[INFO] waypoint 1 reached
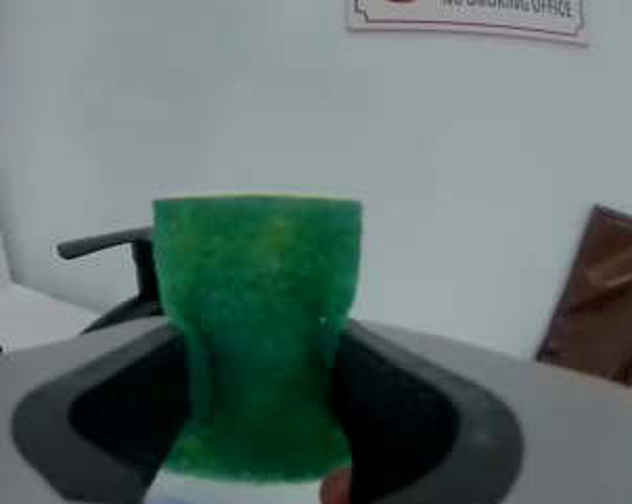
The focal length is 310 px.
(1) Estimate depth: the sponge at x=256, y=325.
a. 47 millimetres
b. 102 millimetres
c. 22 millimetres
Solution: b
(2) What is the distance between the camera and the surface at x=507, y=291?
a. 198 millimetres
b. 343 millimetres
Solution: b
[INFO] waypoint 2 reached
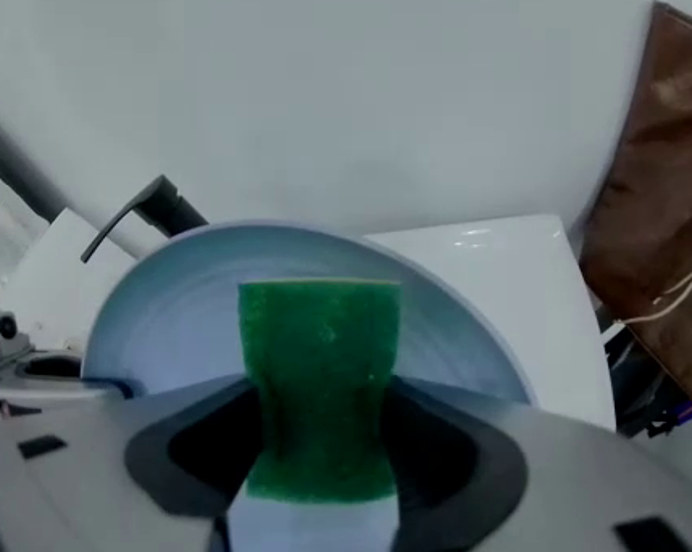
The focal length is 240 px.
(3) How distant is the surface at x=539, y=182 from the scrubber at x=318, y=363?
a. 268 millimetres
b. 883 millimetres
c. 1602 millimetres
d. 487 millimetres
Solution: a
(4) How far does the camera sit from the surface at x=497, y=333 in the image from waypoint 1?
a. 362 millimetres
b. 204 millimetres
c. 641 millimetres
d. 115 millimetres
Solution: a
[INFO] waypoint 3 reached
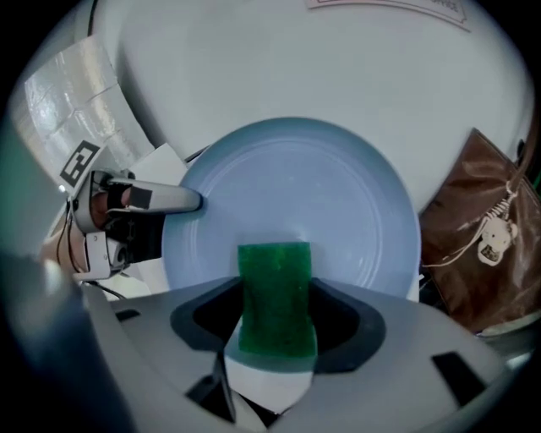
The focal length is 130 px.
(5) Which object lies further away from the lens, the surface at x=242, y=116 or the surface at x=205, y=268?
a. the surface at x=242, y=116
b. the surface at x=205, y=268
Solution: a
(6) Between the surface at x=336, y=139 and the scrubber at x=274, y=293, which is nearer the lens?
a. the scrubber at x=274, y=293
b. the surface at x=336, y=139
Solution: a
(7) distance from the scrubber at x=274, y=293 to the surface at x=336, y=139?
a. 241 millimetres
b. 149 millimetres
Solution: b
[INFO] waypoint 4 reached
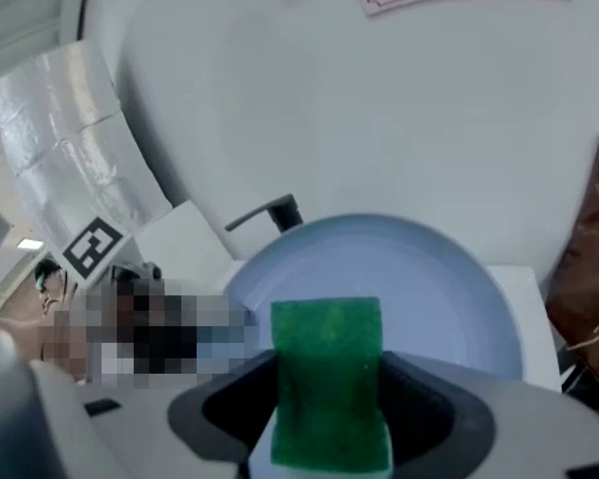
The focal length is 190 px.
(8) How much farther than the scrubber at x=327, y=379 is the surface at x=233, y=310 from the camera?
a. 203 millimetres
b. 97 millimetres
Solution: b
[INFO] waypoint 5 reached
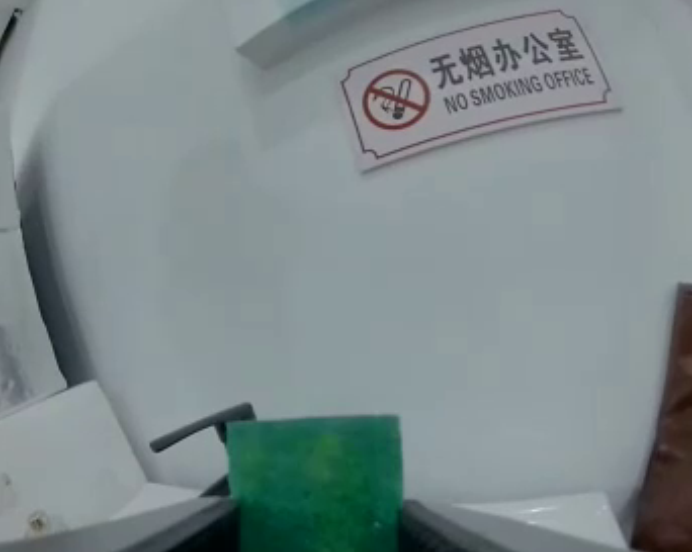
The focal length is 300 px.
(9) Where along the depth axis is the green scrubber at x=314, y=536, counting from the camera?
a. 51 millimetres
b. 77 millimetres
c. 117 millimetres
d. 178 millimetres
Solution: b
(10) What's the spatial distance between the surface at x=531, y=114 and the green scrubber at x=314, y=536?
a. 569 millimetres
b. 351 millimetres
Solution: b
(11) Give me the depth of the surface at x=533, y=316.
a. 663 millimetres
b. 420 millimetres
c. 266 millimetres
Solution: c
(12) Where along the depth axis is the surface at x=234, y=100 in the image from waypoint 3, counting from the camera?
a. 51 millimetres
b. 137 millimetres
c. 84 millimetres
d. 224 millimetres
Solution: d
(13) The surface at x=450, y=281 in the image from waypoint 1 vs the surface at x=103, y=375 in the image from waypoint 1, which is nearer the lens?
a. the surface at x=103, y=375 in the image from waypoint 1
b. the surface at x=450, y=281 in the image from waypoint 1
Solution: a
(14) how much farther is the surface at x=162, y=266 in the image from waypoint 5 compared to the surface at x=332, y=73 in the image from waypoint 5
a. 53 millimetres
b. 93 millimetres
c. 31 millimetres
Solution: b
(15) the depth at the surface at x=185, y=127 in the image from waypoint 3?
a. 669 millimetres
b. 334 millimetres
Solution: b
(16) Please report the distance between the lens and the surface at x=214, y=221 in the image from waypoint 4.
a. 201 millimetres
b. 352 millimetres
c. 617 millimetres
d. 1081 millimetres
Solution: c
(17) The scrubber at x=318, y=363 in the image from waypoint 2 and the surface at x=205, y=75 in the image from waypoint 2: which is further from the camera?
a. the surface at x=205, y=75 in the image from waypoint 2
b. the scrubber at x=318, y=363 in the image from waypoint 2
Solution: a
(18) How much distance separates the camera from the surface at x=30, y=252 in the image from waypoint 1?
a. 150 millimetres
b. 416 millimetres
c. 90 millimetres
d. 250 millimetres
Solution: b
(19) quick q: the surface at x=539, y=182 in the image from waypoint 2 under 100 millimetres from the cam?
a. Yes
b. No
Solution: b
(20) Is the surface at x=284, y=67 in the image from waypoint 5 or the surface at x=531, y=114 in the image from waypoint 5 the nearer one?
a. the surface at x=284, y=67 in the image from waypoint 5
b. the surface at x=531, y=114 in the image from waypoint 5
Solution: b
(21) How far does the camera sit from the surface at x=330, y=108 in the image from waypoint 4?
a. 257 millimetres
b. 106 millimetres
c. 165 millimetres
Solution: a
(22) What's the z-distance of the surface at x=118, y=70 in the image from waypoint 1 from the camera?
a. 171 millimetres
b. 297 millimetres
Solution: b
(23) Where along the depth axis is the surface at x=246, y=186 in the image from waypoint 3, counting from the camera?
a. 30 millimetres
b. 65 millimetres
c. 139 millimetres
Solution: c
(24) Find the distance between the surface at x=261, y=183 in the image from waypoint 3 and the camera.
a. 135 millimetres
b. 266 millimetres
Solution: a
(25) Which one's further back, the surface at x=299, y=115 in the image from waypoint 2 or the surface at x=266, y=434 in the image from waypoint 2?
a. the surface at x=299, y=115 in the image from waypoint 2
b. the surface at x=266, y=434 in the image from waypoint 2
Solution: a
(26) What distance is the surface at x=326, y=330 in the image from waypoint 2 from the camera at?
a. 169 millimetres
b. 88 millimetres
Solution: b
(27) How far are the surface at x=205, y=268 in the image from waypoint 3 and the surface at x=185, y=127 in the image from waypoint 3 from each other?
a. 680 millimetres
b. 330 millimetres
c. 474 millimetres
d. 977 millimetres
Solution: c
